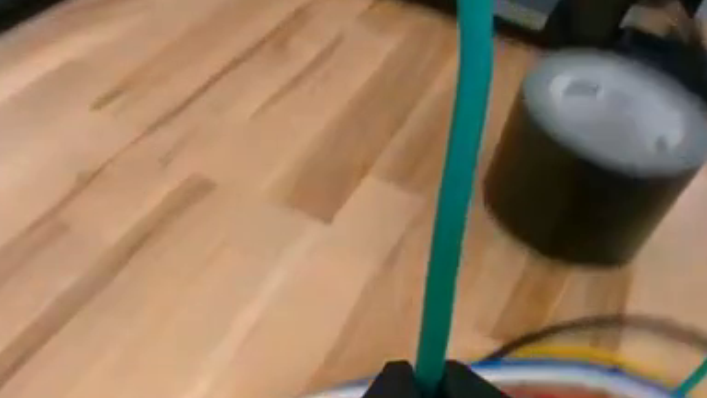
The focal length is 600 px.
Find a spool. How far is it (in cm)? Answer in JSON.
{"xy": [604, 148], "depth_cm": 29.0}
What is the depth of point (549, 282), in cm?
33.2
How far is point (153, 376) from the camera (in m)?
0.262
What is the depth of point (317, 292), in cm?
30.4
